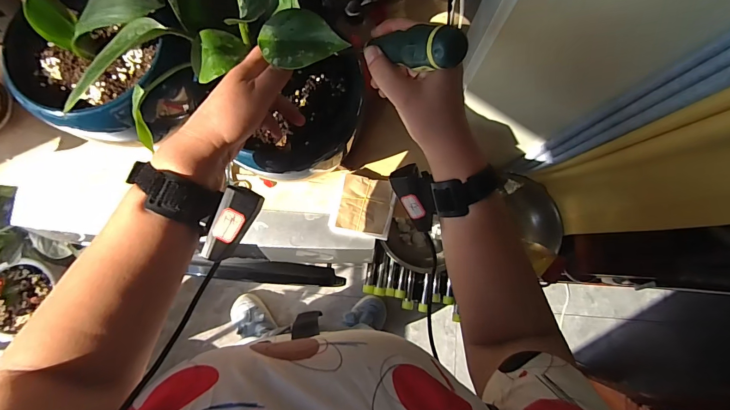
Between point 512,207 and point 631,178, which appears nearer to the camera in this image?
point 631,178

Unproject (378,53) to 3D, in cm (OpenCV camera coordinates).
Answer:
(1.2, -12.8, 31.1)

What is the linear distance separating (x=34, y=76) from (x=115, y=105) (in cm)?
9.8

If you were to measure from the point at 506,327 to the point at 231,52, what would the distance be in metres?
0.379

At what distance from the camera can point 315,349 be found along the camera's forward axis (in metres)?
0.271

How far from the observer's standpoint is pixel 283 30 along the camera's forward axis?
0.334 metres

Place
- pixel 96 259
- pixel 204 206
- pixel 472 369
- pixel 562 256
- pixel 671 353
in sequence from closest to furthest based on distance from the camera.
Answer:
pixel 96 259 → pixel 204 206 → pixel 472 369 → pixel 562 256 → pixel 671 353

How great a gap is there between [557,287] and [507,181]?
0.670 metres

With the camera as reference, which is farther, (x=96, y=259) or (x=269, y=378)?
(x=96, y=259)

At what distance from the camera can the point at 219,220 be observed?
0.320 metres

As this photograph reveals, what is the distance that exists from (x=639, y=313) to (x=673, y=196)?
0.970 meters

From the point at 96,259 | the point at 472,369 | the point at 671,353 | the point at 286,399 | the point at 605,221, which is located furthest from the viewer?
the point at 671,353

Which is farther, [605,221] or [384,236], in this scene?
[605,221]

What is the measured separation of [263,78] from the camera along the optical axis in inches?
12.76

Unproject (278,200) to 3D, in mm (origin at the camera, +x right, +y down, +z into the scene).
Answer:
(-142, -8, 601)

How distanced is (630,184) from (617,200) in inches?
1.94

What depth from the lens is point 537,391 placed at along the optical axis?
11.02 inches

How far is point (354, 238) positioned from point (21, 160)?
562 millimetres

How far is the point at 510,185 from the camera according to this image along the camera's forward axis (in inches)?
37.41

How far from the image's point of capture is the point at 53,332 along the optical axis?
0.267m

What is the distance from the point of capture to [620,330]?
4.133ft

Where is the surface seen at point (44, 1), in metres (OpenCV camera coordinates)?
(-0.337, -0.214, 0.386)

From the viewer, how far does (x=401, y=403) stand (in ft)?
0.747
